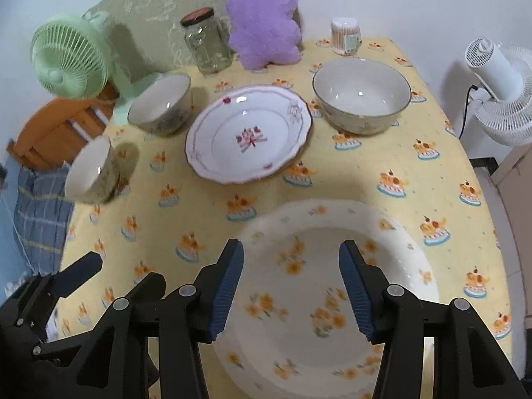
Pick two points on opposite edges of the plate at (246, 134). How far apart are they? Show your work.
Actual span ~ 17.6 cm
Edge pixels: (191, 166), (305, 102)
Apparent span = sqrt((305 - 191)**2 + (166 - 102)**2) = 131 px
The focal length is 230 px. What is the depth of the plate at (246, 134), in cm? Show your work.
Distance = focal length * actual span / apparent span = 230 * 17.6 / 131 = 30.9 cm
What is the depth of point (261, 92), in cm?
34.3
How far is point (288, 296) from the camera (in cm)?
20.8
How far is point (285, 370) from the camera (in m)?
0.165
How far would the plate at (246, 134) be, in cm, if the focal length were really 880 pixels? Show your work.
Distance = focal length * actual span / apparent span = 880 * 17.6 / 131 = 118.2 cm
